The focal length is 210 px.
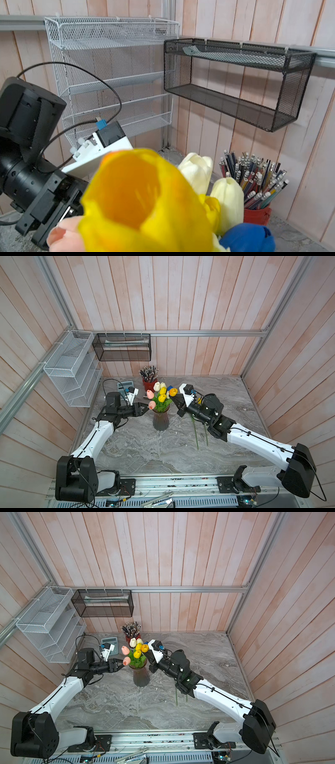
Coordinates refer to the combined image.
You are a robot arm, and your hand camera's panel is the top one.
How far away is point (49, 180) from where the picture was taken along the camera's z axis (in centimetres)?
21.8

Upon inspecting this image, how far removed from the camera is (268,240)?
14.1cm

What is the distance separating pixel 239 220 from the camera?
173mm

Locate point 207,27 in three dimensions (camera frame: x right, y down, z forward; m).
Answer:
(0.117, -0.274, 0.644)

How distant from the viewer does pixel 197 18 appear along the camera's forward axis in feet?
2.178

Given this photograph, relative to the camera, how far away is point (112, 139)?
0.267 m

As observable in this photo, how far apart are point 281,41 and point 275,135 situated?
0.703 ft

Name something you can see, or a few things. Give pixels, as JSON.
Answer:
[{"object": "orange-tinged flower", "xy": [147, 227]}]

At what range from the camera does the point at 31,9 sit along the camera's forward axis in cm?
52.1

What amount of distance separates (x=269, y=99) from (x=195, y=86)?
0.215 m

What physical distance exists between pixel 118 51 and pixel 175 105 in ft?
0.965

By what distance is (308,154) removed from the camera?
0.509 meters

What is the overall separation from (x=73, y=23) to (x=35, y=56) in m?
0.126

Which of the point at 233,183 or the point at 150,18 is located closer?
the point at 233,183

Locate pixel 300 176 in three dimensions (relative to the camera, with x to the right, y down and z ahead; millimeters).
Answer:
(328, 117, 534)

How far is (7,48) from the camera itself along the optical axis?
1.658ft

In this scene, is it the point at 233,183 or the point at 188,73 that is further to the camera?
the point at 188,73

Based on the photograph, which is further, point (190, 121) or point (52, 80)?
point (190, 121)
